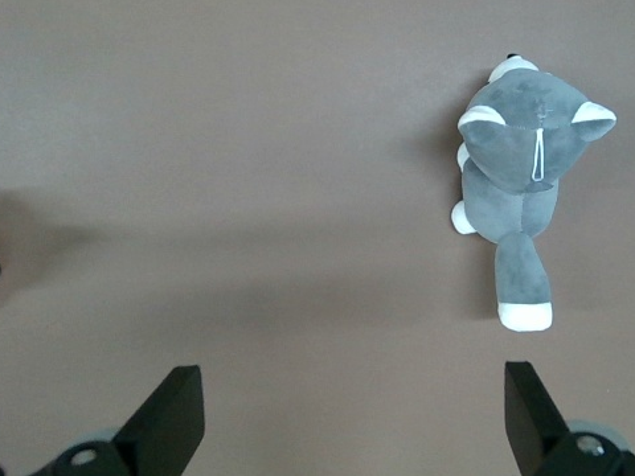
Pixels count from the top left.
Find the distance between the grey plush and the camera. A rough figure will do. Tell me briefly.

The grey plush sits about 45 cm away.

The gripper must shift which way to line up with the grey plush, left or right? Tell me briefly.

It's right for the grey plush.

From the wrist camera's point of view, how high or low is the grey plush relative to the gripper's aim? A rough figure will do. Tell me briefly.

8 cm up in the tool frame.

